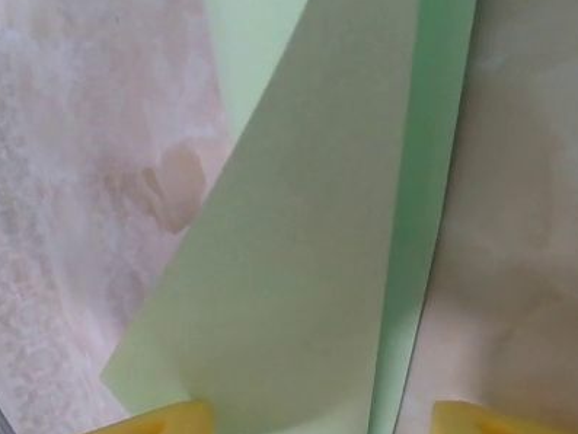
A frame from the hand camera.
How far into the scene is pixel (468, 386), counting from the camera? (Unit: centimeters) Answer in JSON.

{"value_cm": 9.9}

Camera-to-pixel (402, 91) range? (Unit: centimeters) Answer in JSON.

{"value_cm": 7.5}

ok so pixel (251, 408) and pixel (575, 303), which one is further away from the camera in this shot
Answer in JSON.

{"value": "pixel (251, 408)"}

Determine whether pixel (40, 155) is located at a distance greater than 40 cm from the camera. Answer in JSON.

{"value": false}

Who is nearer to the camera, pixel (86, 407) or pixel (377, 345)? Answer in JSON.

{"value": "pixel (377, 345)"}

